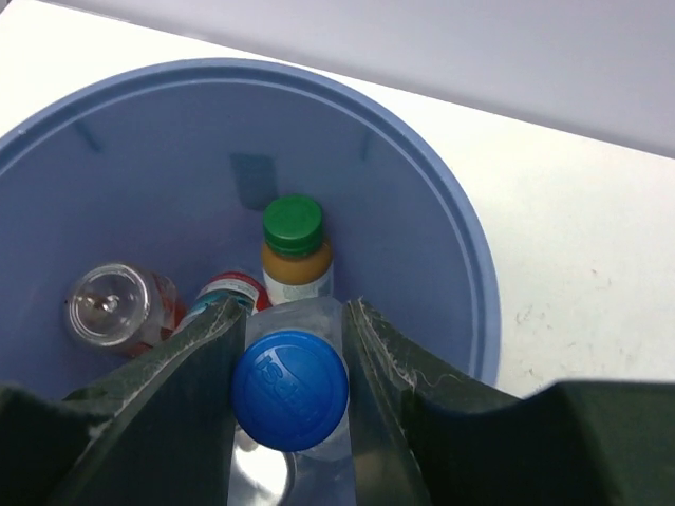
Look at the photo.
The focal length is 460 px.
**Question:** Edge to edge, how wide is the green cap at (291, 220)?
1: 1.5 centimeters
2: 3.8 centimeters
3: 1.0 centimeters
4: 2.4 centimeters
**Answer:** 2

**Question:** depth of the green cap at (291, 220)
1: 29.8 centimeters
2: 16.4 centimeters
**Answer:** 1

